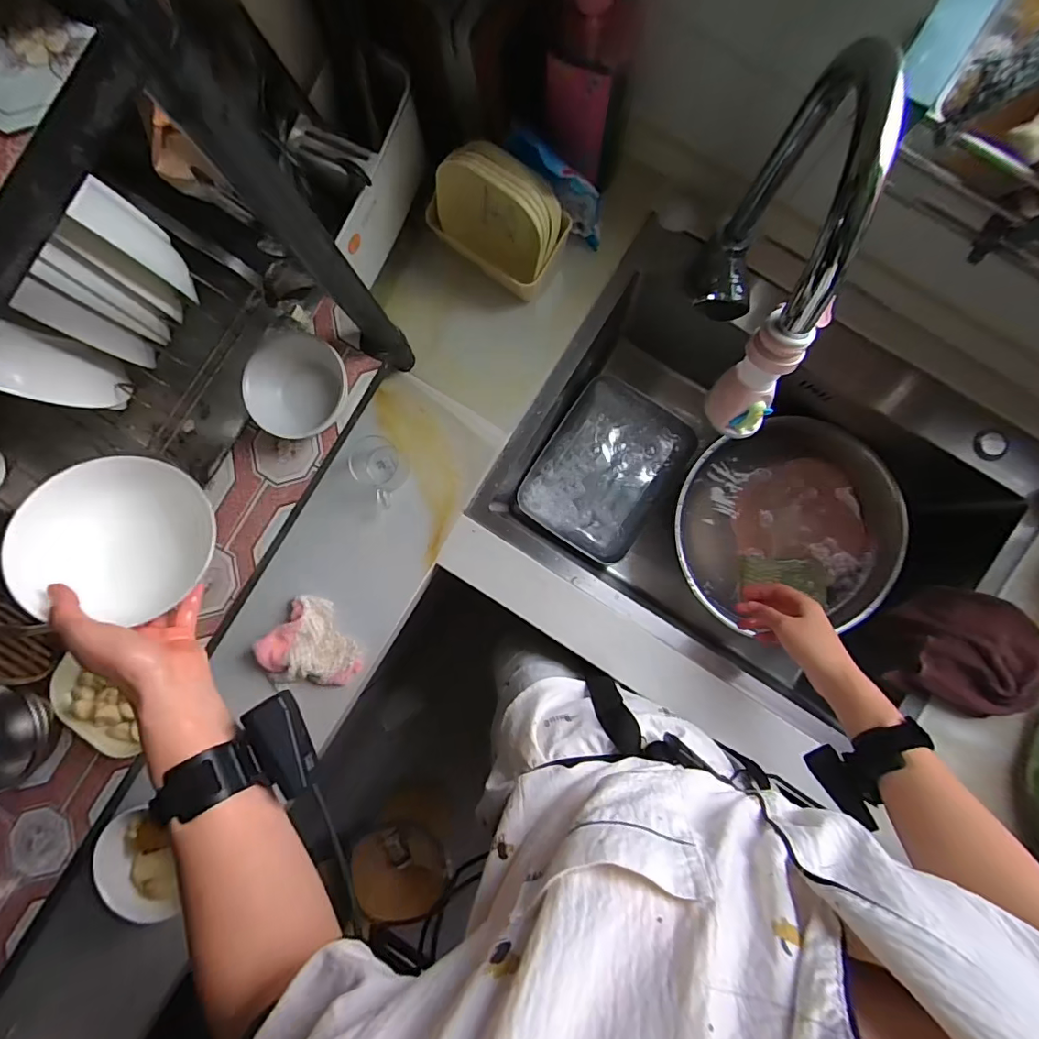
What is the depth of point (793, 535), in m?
0.713
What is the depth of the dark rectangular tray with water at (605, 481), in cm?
83.0
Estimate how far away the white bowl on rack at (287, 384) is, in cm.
55.7
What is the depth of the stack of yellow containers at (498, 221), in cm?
59.1
